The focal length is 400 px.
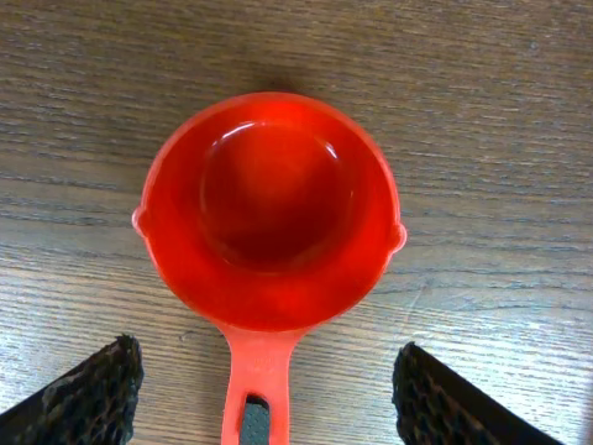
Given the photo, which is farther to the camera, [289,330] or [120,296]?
[120,296]

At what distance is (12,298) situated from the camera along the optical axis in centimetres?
12.1

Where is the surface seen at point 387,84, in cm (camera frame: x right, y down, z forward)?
(2.6, -4.0, 11.7)

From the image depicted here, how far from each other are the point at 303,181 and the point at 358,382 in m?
0.071

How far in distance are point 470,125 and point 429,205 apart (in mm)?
26

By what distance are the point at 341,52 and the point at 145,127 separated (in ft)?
0.197

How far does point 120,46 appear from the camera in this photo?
0.358ft

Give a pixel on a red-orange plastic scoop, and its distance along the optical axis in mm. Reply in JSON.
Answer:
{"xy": [268, 211], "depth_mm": 116}

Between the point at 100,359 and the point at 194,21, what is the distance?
8.9cm

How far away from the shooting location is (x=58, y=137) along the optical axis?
0.112 metres

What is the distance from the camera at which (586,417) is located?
5.65 inches

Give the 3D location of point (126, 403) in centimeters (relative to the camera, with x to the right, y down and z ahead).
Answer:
(-3.8, 4.0, 8.6)

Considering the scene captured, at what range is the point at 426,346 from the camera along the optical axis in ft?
0.439

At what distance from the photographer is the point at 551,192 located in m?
0.126

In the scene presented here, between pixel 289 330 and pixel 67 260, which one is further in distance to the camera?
pixel 67 260

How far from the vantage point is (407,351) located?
0.299 ft

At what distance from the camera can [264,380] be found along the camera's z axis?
0.359 feet
